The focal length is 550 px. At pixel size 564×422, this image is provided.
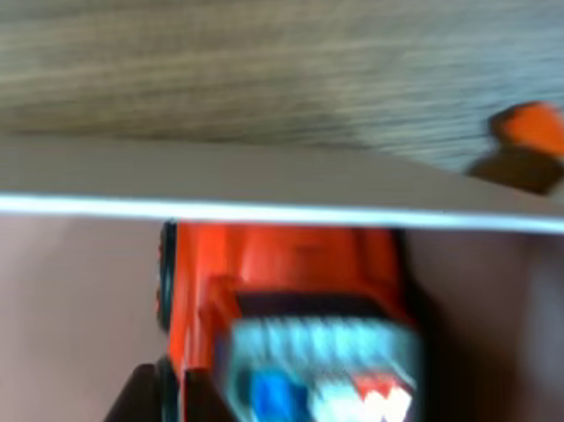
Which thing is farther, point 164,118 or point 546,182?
point 546,182

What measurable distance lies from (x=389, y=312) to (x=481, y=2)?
0.108m

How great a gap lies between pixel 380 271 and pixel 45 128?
10.0 cm

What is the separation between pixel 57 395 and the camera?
170mm

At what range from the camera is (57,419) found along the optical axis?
0.172 meters

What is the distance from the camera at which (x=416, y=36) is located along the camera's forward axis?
0.574 ft

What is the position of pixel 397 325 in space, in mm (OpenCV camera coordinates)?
(22, 23, 118)

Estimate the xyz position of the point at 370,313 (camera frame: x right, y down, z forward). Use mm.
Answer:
(18, 21, 120)

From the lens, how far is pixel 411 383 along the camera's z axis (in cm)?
11.9

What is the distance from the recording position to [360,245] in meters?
0.131

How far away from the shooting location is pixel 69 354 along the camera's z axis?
0.553 feet

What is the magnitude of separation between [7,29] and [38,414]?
121 mm

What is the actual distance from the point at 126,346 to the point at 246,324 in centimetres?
7.8

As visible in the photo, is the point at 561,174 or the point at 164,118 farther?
the point at 561,174

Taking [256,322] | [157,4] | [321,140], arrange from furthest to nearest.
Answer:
[321,140]
[157,4]
[256,322]

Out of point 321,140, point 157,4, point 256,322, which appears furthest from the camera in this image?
point 321,140

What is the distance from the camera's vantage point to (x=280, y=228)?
125 millimetres

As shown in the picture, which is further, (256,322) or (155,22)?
(155,22)

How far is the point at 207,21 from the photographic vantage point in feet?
0.518

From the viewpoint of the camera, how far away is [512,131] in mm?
185

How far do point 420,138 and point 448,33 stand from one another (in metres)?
0.033

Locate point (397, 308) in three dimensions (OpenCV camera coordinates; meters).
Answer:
(0.024, 0.021, 0.126)

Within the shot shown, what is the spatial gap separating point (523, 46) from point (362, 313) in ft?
0.370
